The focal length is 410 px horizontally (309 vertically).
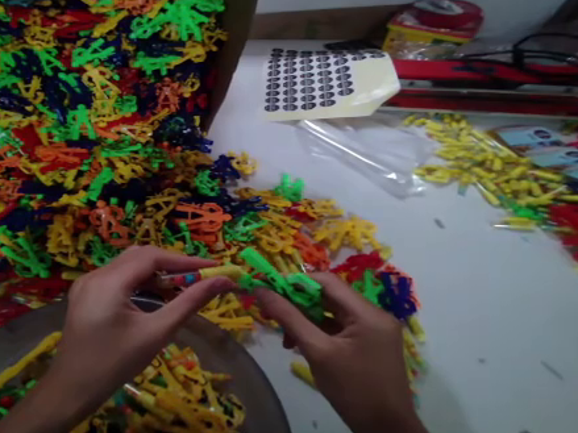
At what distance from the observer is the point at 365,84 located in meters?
0.892

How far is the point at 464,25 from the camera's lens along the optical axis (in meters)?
1.052

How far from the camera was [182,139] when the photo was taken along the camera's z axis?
726 mm

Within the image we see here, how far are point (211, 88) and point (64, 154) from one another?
30.2cm

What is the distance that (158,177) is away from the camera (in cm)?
61.7

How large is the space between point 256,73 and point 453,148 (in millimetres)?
477

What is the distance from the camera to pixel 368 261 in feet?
2.187

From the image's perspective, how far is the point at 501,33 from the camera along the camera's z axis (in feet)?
3.774

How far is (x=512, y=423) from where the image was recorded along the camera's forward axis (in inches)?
22.90

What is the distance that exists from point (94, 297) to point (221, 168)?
52.5 cm

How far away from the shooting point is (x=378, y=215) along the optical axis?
2.451ft

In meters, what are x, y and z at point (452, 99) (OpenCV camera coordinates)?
(0.326, -0.327, 0.959)

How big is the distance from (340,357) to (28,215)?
1.517 feet

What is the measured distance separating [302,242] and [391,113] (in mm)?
509

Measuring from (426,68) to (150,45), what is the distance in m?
0.595

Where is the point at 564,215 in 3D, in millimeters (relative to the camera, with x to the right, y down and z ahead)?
(412, -12, 811)

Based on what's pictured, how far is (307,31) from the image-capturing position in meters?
1.154

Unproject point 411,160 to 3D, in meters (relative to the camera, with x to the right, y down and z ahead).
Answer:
(0.212, -0.140, 0.839)
